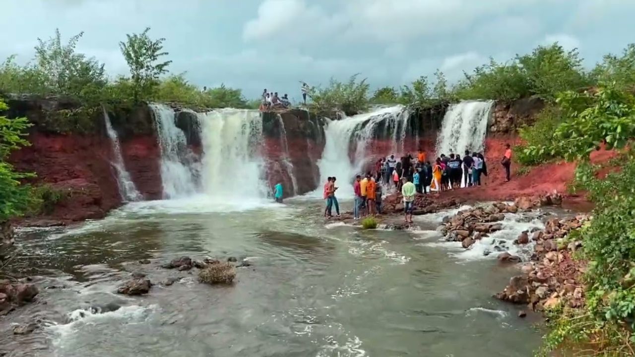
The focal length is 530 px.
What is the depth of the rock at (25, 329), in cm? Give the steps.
Opposite edges: (12, 331), (38, 327)
Physical size ≈ 39.7 cm
Apparent size = √((38 − 12)² + (331 − 327)²) = 26 px
Distance = focal length × physical size / apparent size = 530 × 39.7 / 26 = 809.3 cm
